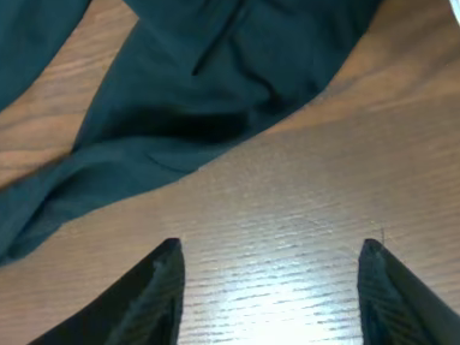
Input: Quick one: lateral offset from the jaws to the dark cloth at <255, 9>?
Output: left by 1.2 cm
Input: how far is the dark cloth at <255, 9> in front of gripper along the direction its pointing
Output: 20.1 cm
